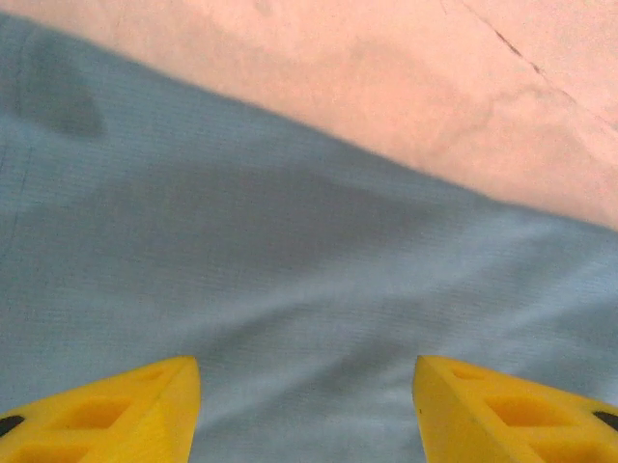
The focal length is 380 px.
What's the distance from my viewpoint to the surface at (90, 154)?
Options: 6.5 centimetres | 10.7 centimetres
10.7 centimetres
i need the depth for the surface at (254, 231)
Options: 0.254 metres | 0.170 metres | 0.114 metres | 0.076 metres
0.114 metres
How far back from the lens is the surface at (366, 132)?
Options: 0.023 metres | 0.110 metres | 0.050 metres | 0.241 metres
0.110 metres
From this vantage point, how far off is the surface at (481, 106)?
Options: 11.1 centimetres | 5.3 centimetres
11.1 centimetres
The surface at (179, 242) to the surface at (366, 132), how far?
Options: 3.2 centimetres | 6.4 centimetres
6.4 centimetres
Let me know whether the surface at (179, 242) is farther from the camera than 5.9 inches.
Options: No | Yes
No
